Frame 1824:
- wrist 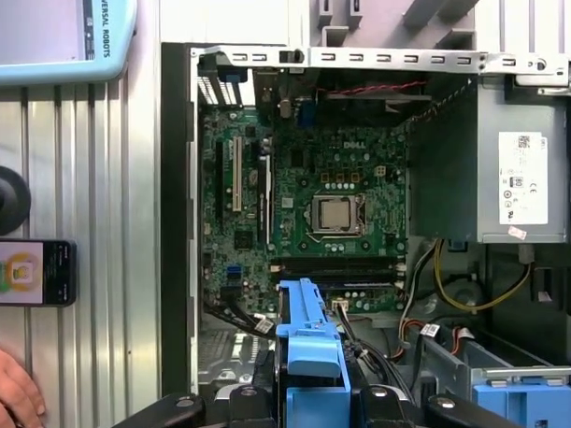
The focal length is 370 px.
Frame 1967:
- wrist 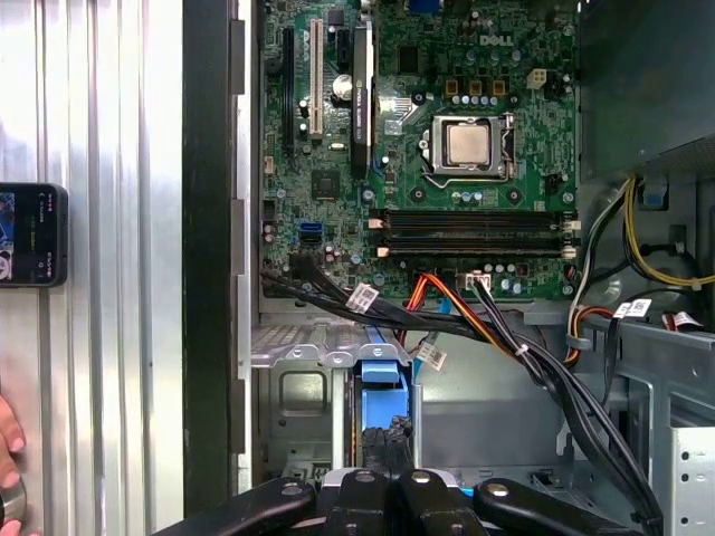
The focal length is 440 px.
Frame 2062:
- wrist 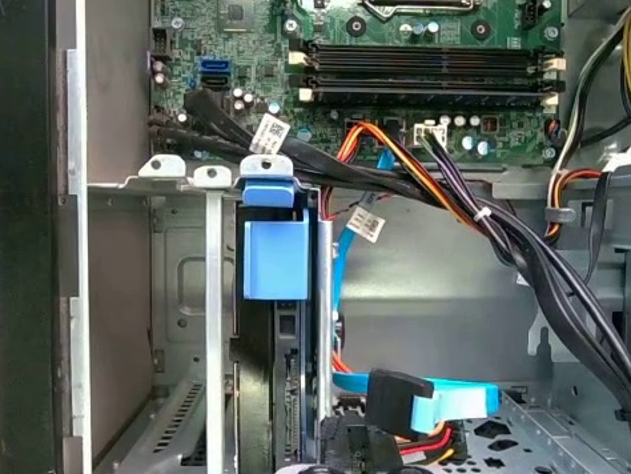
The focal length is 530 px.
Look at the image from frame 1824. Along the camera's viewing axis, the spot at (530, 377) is 0.304 m out.
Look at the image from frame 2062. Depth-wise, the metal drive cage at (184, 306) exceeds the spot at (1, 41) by 0.177 m.
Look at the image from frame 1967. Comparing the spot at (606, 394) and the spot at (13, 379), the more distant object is the spot at (13, 379).
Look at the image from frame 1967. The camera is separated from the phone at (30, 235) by 0.332 m.
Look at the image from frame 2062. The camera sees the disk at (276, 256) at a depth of 0.175 m.
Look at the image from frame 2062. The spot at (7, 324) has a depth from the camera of 0.157 m.
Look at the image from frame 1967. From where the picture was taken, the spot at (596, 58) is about 0.331 m away.
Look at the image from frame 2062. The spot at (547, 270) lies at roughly 0.236 m from the camera.
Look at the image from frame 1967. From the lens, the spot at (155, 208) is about 0.349 m away.
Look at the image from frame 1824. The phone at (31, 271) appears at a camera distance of 0.428 m.
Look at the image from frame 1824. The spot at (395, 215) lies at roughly 0.446 m from the camera.
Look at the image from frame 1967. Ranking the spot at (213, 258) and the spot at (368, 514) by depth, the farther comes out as the spot at (213, 258).
